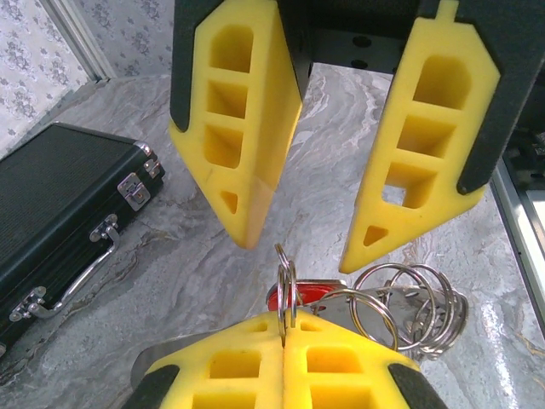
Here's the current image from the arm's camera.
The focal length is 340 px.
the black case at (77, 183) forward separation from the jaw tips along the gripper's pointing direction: 0.26 m
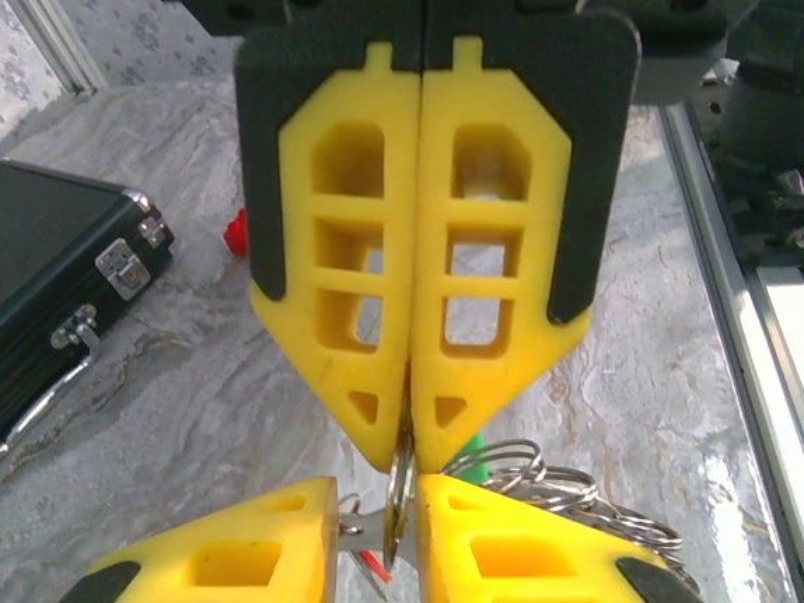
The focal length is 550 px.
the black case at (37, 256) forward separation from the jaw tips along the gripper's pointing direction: 0.27 m
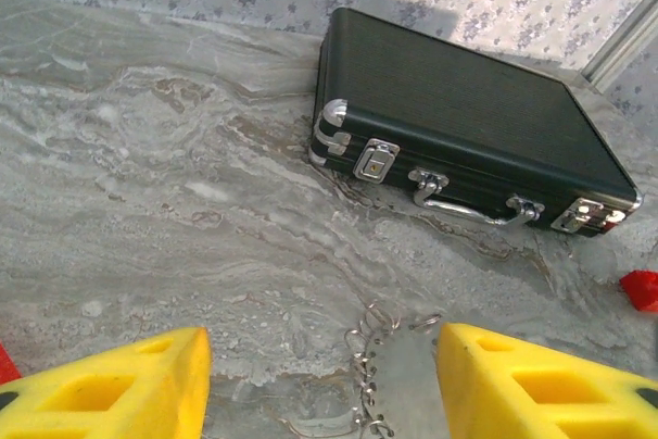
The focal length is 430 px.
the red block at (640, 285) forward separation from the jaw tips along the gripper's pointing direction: 0.24 m
